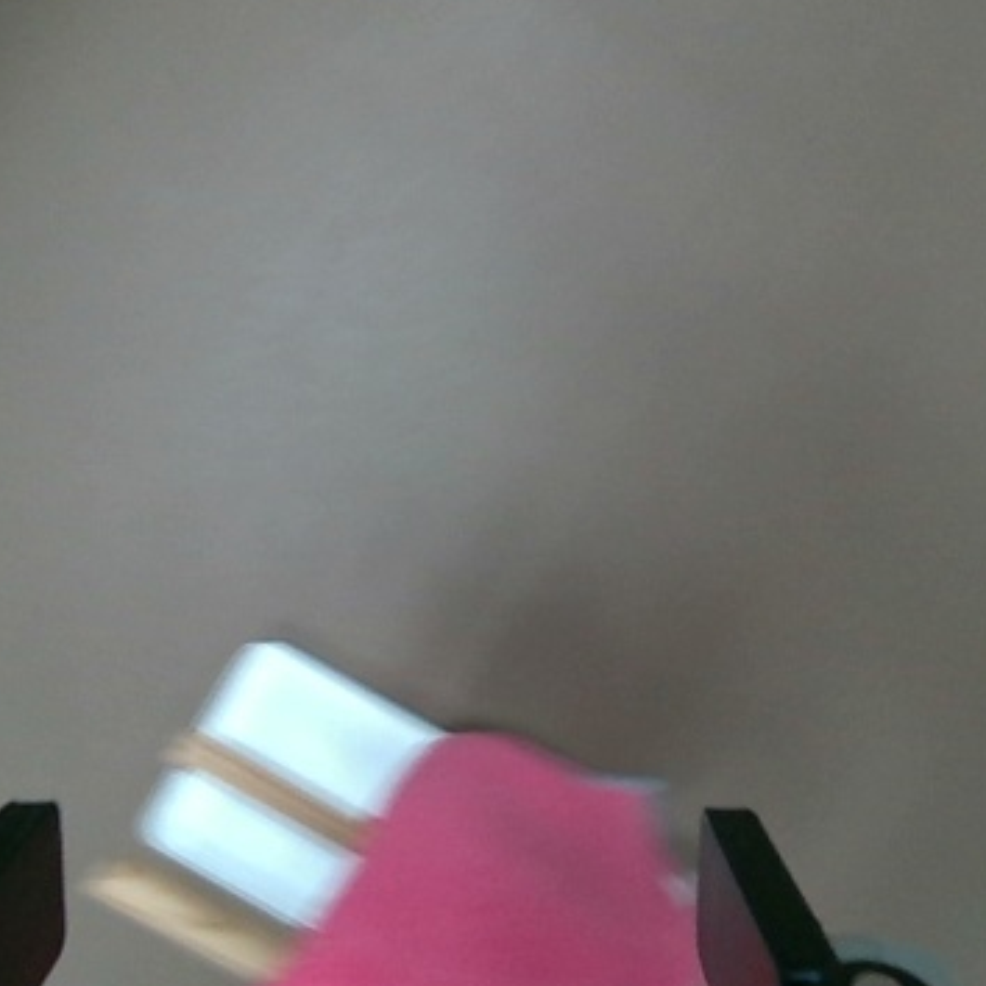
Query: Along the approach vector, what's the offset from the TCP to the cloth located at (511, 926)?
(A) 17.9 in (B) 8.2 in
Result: (B)
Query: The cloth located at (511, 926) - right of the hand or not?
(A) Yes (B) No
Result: (A)
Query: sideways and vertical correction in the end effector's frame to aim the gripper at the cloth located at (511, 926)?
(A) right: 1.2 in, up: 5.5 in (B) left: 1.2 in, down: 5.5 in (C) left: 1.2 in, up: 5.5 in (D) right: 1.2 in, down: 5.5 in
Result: (D)
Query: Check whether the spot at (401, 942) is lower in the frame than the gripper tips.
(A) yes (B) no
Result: (A)
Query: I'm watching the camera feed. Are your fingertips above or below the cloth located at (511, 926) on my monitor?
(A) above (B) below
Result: (A)
